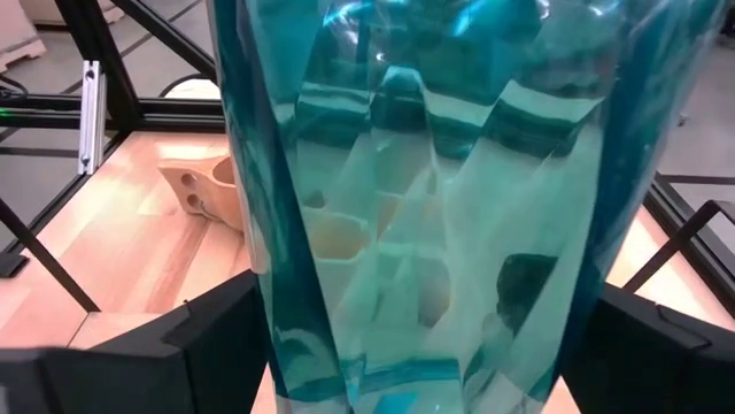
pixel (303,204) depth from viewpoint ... 6 centimeters
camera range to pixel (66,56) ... 280 centimeters
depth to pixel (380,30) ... 5 centimeters
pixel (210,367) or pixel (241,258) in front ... Pixel (210,367)
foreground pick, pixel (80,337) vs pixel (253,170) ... Pixel (253,170)
